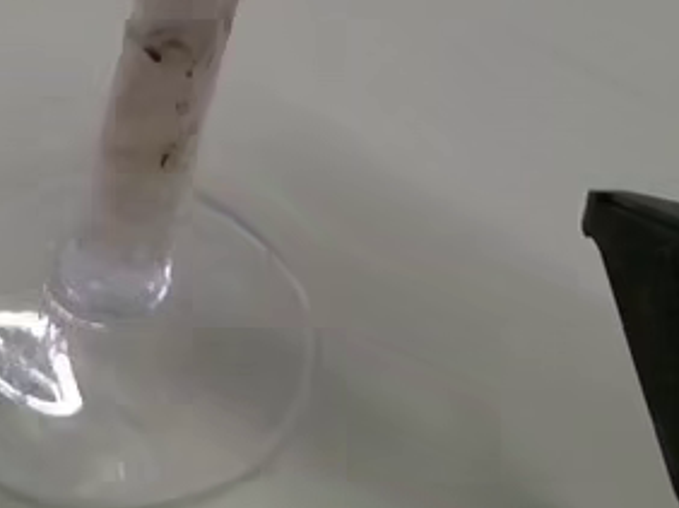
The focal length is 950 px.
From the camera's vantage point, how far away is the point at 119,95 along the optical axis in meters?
0.111

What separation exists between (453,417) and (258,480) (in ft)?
0.101

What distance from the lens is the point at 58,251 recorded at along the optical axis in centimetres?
14.9

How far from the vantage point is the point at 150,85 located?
10.7 centimetres

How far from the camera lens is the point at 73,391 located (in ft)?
0.448

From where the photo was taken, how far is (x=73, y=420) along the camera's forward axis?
5.24 inches

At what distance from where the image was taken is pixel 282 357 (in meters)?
0.150

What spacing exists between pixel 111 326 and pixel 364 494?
0.144 ft

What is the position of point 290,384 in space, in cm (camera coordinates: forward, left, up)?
(14.7, 0.8, -1.9)

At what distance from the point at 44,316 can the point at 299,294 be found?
0.135 feet

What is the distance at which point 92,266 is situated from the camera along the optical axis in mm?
144

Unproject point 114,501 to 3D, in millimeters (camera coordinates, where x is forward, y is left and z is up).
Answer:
(127, 30, -33)

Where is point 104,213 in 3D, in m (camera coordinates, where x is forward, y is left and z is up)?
(0.132, 0.033, 0.006)

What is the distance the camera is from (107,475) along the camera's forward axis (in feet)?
0.424

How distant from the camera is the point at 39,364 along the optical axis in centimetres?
13.7
